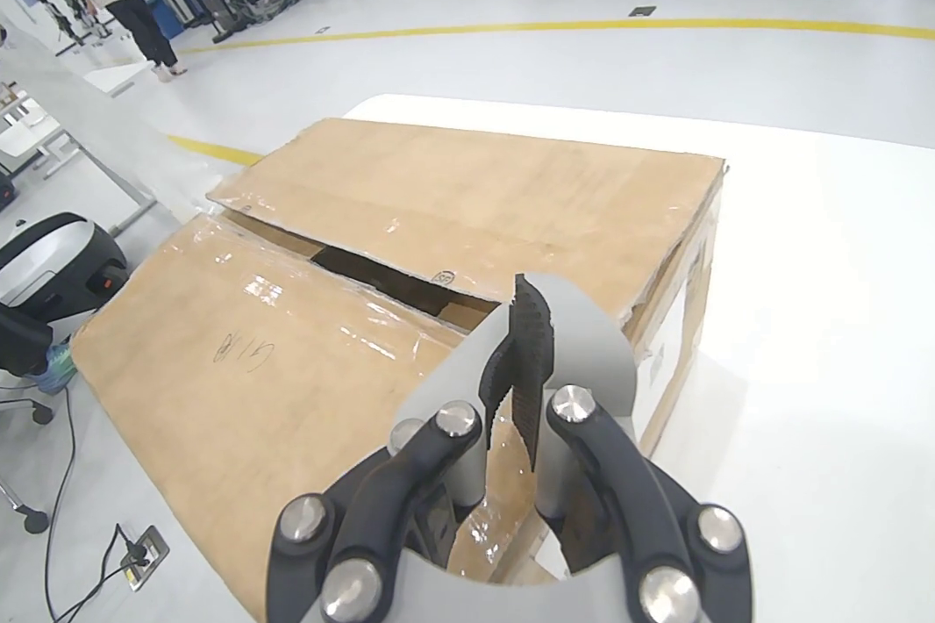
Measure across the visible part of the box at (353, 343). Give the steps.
Physical size ≈ 29.4 cm
Edges: (128, 443), (721, 181)
Apparent size = √((721 − 128)² + (443 − 181)²) = 648 px
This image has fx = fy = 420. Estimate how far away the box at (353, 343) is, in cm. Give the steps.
Distance from the camera = focal length × physical size ÷ apparent size = 420 × 29.4 ÷ 648 = 19.1 cm
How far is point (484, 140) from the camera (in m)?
0.246
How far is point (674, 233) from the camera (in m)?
0.164
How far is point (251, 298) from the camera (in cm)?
21.8
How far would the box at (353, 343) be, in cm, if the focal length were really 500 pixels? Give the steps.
Distance from the camera = focal length × physical size ÷ apparent size = 500 × 29.4 ÷ 648 = 22.7 cm
